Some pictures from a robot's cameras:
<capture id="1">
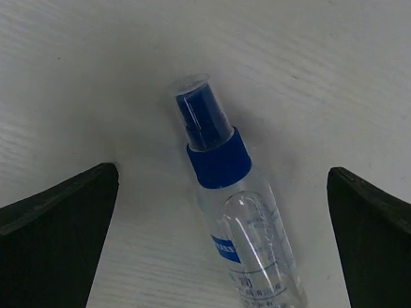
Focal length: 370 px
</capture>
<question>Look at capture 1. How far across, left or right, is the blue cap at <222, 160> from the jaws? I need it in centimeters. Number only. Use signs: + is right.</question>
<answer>0.1</answer>
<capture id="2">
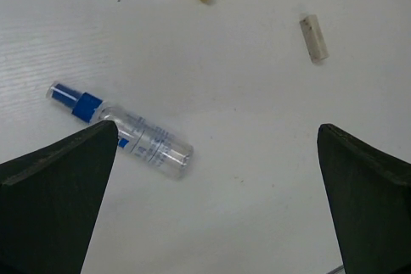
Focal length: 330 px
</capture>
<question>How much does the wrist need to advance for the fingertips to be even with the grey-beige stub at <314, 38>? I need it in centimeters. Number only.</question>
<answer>21.2</answer>
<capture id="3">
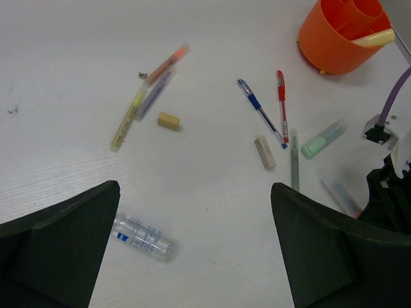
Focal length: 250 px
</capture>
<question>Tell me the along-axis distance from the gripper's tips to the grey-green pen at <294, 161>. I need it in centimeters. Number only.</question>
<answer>18.5</answer>
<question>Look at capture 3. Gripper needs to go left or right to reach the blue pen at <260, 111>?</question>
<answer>right</answer>
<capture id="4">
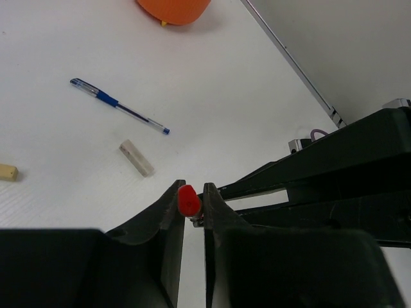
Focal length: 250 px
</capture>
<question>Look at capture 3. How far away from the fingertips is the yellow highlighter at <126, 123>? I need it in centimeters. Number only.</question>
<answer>26.8</answer>
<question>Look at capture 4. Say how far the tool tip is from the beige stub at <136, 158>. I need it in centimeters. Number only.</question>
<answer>19.9</answer>
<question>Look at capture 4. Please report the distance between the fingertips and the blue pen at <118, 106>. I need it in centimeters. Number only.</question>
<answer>25.3</answer>
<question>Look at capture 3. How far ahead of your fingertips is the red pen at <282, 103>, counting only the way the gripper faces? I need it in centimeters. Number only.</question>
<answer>28.9</answer>
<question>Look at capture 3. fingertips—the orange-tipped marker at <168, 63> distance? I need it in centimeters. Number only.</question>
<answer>34.8</answer>
